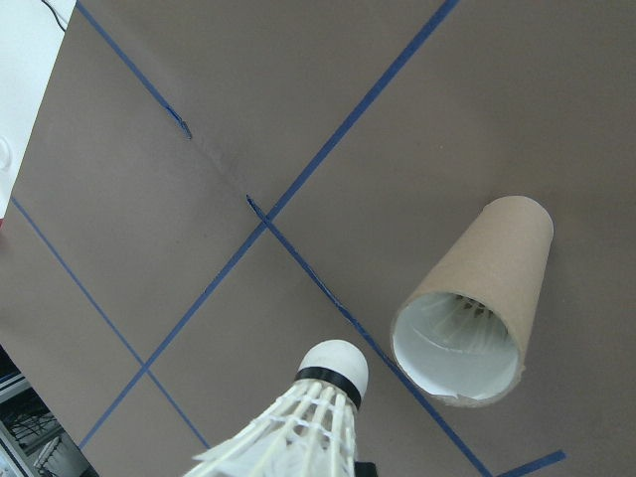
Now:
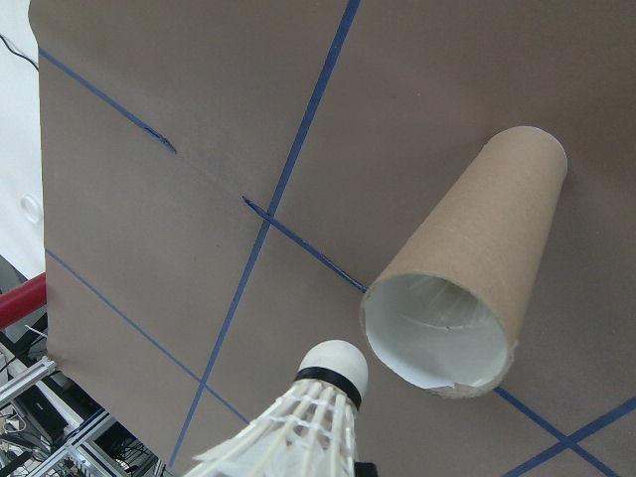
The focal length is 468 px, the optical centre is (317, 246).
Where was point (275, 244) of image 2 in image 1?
[265, 247]
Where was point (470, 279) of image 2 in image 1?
[501, 308]
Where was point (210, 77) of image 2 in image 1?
[249, 78]
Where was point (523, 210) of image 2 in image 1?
[530, 265]
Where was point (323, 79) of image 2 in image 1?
[358, 110]
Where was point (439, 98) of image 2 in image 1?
[459, 155]
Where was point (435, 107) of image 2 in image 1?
[453, 161]
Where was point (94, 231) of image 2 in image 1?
[75, 191]
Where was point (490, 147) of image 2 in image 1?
[496, 207]
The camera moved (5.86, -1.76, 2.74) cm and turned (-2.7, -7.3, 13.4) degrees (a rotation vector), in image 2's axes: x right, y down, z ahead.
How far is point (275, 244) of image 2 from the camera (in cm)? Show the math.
Match in image 1: (265, 247)
Lens distortion: small
With the camera's turn undone = (265, 247) rotated by (2.7, 7.3, -13.4) degrees = (323, 230)
Parallax in x = 323 - 275 = 48 px
Pixels from centre = 323 - 317 = 6 px
Depth = (focal length * move right - pixels from centre * move ahead) / parallax = (468 * 5.86 - 6 * 2.74) / 48 = (2742.48 - 16.44) / 48 = 2726.04 / 48 = 56.8 cm
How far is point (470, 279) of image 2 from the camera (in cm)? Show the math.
Match in image 1: (501, 308)
Lens distortion: small
With the camera's turn undone = (501, 308) rotated by (2.7, 7.3, -13.4) degrees = (580, 235)
Parallax in x = 580 - 470 = 110 px
Pixels from centre = 580 - 317 = 263 px
Depth = (focal length * move right - pixels from centre * move ahead) / parallax = (468 * 5.86 - 263 * 2.74) / 110 = (2742.48 - 720.62) / 110 = 2021.86 / 110 = 18.4 cm
